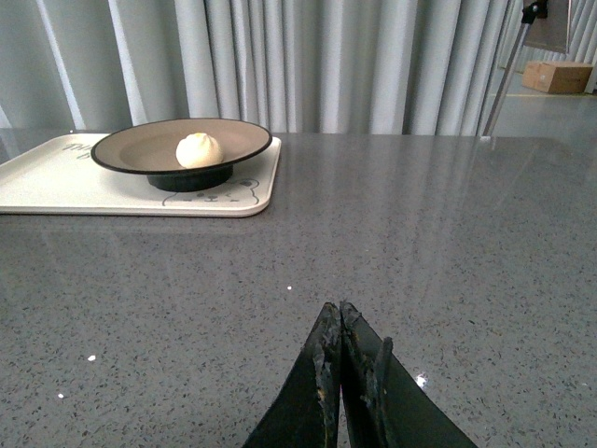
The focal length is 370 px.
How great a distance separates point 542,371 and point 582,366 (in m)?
0.029

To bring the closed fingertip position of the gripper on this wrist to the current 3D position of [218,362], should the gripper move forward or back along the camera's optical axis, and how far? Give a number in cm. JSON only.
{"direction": "forward", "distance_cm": 13.8}

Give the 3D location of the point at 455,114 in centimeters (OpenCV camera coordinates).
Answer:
(28.8, -21.0, 67.9)

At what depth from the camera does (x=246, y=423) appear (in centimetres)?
20.2

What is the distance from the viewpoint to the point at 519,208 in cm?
43.5

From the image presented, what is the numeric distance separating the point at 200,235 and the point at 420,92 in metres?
0.505

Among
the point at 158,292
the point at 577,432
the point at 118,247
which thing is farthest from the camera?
the point at 118,247

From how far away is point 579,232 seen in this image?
0.385 meters

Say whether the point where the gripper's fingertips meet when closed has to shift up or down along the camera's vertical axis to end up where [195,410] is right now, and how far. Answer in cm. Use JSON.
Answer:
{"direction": "down", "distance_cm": 8.1}

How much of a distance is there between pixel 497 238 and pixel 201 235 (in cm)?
30.0

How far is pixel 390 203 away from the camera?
443 mm

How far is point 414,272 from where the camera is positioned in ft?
1.068

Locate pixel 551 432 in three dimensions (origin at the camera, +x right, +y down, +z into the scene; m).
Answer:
(0.137, 0.111, 0.200)

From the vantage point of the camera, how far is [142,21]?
61.9cm

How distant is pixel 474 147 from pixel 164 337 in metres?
0.596

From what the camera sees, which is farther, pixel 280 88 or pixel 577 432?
pixel 280 88

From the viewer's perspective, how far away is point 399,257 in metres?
0.346

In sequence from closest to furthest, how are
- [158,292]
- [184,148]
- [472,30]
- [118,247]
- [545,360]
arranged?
[545,360] < [158,292] < [118,247] < [184,148] < [472,30]

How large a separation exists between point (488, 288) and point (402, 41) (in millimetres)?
472

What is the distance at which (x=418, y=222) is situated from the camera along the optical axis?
40.4cm

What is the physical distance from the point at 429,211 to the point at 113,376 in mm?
349

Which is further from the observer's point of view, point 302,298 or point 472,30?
point 472,30

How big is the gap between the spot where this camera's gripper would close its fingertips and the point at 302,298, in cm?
19.6

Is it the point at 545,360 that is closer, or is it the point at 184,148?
the point at 545,360

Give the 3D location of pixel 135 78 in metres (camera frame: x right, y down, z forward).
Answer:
(-0.286, -0.263, 0.647)

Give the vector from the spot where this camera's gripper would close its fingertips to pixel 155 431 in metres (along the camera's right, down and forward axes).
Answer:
(-0.085, 0.087, 0.098)

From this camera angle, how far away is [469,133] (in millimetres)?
695
